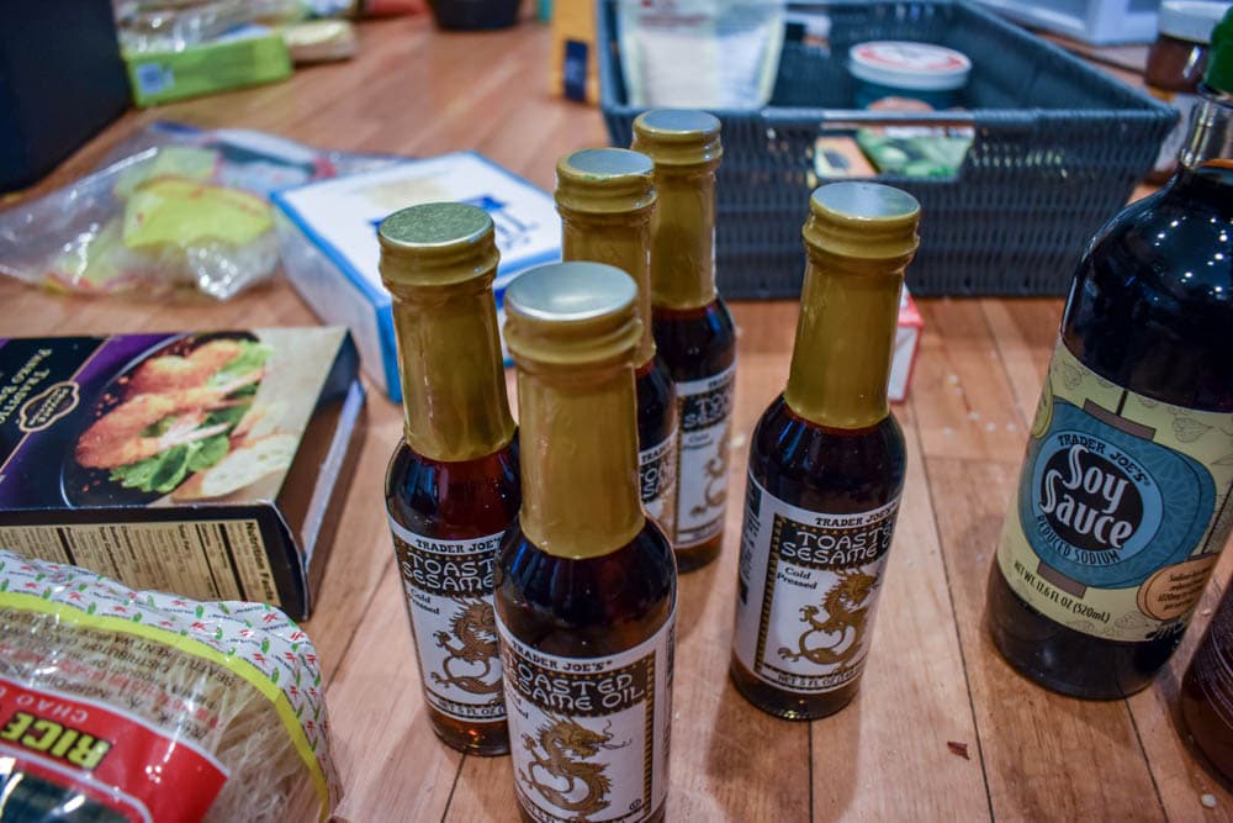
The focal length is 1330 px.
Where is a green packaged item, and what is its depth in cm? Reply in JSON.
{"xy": [208, 66], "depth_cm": 92.2}
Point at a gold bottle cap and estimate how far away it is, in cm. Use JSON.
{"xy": [572, 315], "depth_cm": 31.0}
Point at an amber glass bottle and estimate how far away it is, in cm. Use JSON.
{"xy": [449, 463], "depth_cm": 37.3}
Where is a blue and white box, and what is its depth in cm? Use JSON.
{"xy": [355, 248], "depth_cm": 59.4}
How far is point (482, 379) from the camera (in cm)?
36.0
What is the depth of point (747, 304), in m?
0.66
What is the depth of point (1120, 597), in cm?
40.6
